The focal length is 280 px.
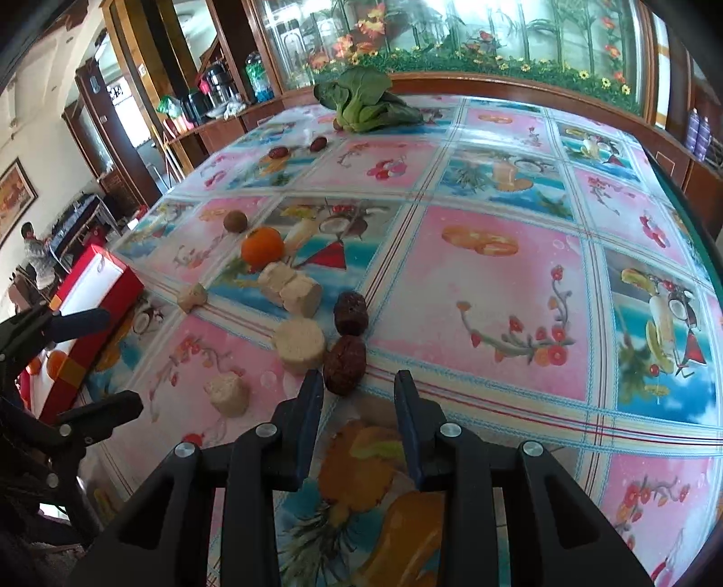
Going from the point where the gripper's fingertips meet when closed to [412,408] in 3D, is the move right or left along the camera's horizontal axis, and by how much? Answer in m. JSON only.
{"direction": "right", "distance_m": 0.018}

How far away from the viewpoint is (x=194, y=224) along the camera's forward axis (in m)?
0.287

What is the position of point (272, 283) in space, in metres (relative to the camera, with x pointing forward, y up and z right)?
(0.160, 0.013, -0.051)

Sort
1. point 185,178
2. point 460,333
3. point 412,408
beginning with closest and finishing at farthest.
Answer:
point 412,408
point 460,333
point 185,178

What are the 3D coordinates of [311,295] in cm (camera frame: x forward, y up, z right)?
(15.2, 0.6, -2.6)

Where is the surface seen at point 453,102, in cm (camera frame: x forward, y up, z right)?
(36.0, 34.5, 16.1)

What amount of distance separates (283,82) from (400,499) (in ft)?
5.395

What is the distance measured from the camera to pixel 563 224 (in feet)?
0.552

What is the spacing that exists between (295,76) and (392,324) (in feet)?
5.029

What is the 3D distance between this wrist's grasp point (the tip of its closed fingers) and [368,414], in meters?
0.016

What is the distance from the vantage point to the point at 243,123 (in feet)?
3.834

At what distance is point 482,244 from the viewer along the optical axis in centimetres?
17.2

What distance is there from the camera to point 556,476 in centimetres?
4.9

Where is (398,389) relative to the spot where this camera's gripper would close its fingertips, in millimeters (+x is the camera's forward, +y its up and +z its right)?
(-23, 3, 15)

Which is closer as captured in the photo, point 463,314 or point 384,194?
point 463,314

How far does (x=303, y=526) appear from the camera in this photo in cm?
9.3

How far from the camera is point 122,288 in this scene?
198 mm

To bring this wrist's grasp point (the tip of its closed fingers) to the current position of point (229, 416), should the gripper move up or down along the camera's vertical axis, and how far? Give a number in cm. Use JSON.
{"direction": "down", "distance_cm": 2.4}

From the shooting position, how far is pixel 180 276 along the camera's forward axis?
0.227 metres

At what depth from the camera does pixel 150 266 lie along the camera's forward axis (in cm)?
25.8

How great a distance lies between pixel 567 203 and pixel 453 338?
0.585 feet

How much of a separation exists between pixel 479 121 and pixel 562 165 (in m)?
0.148

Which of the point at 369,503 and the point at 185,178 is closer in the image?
the point at 369,503

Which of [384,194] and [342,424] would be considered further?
[384,194]

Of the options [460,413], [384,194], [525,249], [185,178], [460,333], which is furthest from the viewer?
[185,178]

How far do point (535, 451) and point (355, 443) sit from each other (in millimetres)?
79

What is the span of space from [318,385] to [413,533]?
76 millimetres
